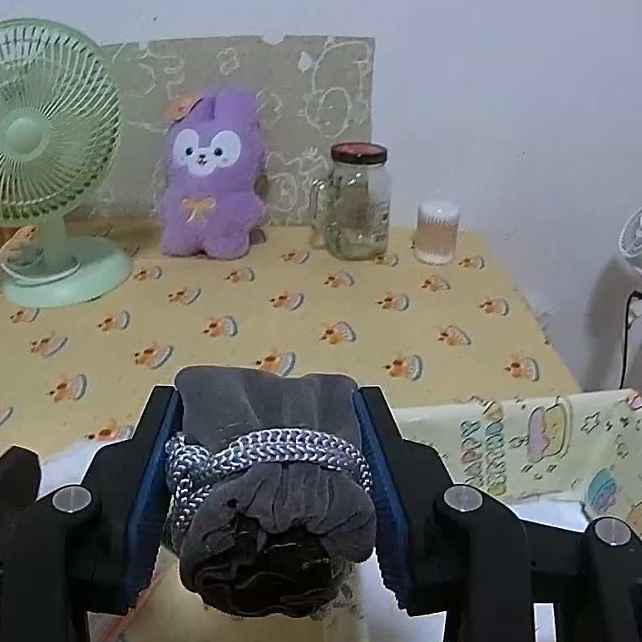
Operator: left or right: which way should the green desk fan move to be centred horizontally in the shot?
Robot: right
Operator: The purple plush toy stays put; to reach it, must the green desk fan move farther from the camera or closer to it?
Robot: farther
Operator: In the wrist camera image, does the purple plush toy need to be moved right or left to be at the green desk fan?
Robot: left
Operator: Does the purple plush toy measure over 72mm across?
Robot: Yes.
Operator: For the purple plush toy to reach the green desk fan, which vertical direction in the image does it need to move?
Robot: up
